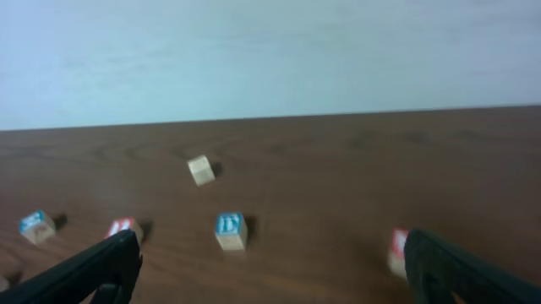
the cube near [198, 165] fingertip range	351 mm
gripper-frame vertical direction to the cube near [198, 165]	down
